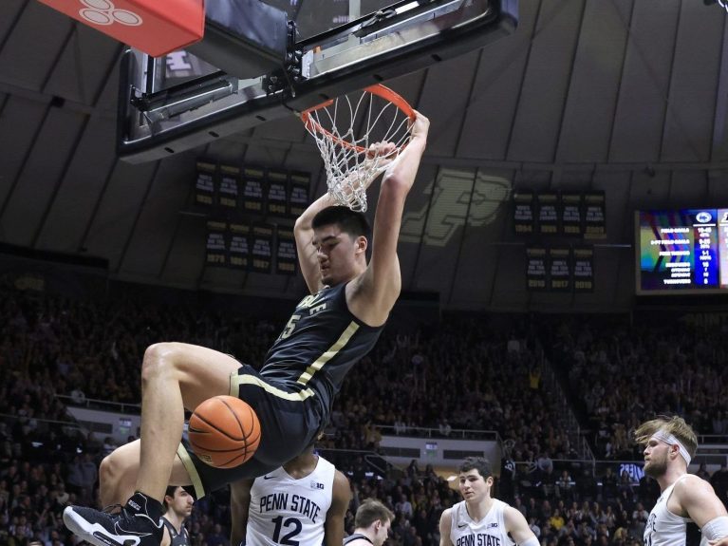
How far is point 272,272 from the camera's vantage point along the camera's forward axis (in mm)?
27061

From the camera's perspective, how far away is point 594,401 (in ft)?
89.7

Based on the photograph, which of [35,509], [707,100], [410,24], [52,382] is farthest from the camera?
[707,100]

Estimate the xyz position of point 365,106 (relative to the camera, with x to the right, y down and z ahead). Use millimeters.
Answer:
(46, -4053, 24734)

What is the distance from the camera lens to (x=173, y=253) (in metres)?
28.6

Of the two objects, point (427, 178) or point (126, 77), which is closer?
point (126, 77)

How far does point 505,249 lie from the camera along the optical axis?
30.0m

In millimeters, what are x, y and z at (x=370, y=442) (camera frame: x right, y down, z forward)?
(156, 3961, 23766)

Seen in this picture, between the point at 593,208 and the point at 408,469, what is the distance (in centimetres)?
988

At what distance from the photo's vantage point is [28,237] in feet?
88.4

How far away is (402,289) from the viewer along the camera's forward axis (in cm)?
2984

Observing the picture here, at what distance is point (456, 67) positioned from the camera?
25173 mm

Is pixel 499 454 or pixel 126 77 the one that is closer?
pixel 126 77

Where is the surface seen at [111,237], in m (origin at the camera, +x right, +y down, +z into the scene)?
(-6.92, -0.96, 27.76)

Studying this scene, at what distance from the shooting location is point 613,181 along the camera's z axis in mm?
28988

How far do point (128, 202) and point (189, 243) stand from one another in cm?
228

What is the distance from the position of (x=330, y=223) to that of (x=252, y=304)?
80.8 ft

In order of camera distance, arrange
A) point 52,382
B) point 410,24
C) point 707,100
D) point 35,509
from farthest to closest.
point 707,100
point 52,382
point 35,509
point 410,24

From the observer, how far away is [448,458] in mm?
25267

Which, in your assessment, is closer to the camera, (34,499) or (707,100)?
(34,499)

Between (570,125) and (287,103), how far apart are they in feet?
67.7

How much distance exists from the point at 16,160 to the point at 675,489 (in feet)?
70.8

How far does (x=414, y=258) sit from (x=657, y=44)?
9273 millimetres
